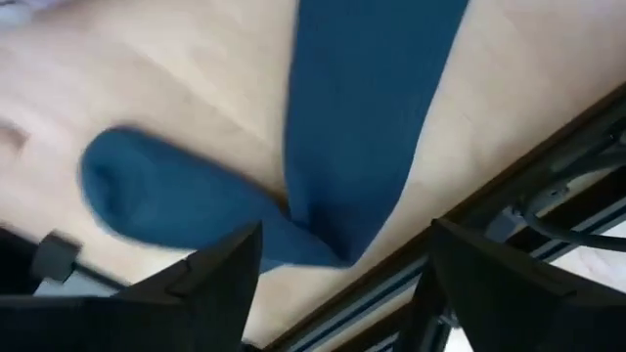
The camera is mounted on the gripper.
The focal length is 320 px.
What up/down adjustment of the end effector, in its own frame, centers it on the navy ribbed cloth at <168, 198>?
It's 1.2in down.
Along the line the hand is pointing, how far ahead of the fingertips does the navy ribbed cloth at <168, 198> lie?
3.6in in the pointing direction.
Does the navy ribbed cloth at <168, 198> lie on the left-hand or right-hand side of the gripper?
left
